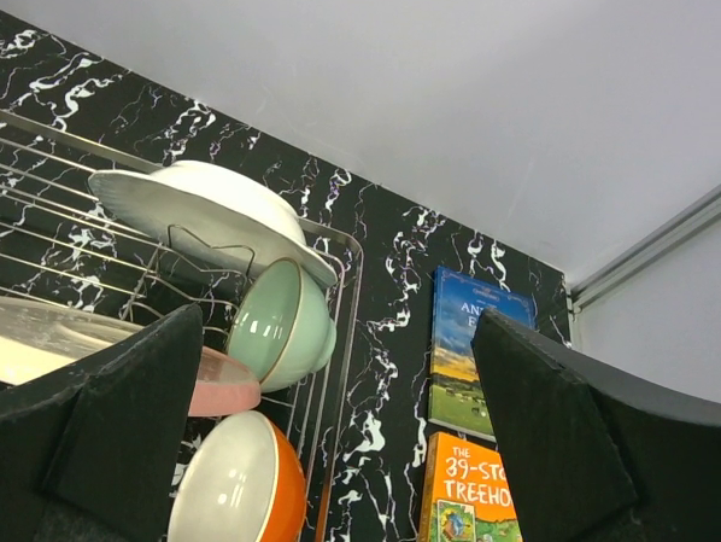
- If the image were mirrored left to right before planning, on which side, right or left, would the orange bowl at 242,488 appear?
- Right.
- To bring the white plate at 144,200 to the middle of the view, should the image content be dragged left or right?
- Right.
- Right or left: which direction should I push the orange bowl at 242,488 to close its gap with the photo's centre line?
- Right.
